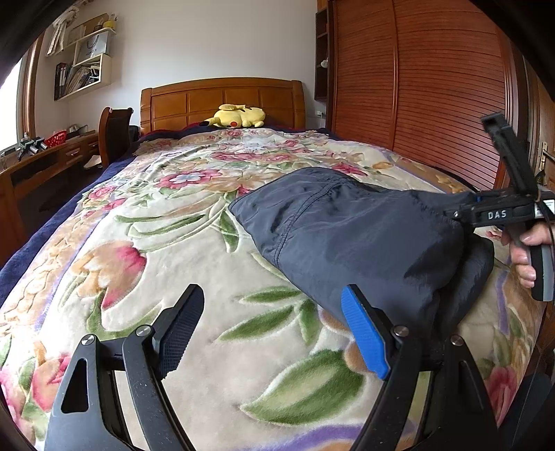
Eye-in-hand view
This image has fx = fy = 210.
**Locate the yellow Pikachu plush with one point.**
<239, 116>

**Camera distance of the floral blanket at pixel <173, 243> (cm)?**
~30.7 cm.

